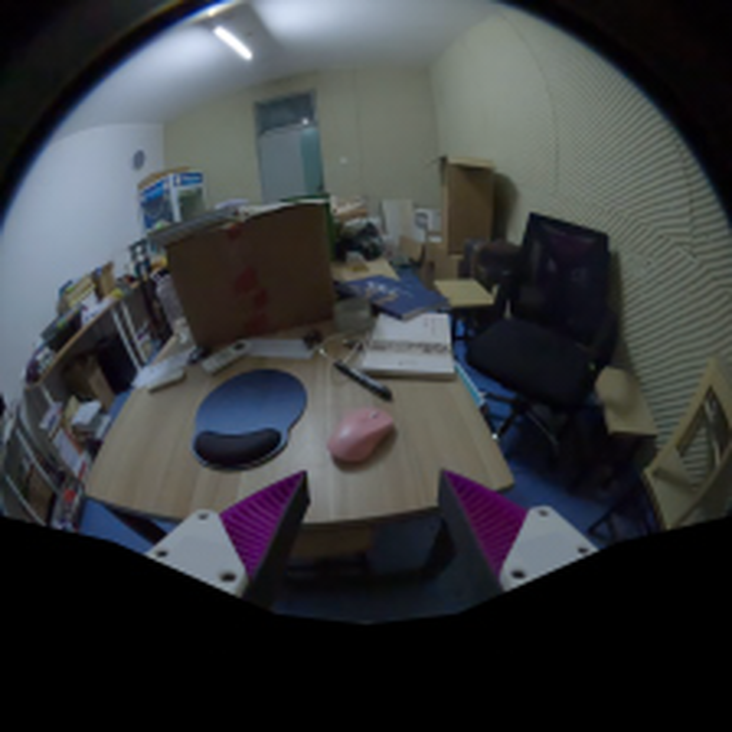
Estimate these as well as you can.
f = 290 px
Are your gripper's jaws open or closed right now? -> Open
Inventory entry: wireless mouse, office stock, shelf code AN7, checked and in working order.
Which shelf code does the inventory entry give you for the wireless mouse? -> AN7
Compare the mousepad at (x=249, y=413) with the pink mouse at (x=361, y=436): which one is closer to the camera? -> the pink mouse
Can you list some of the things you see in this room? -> Desk, mouse, mousepad, cardboard box, pen, book, office chair, shelves
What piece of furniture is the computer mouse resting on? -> A wooden desk
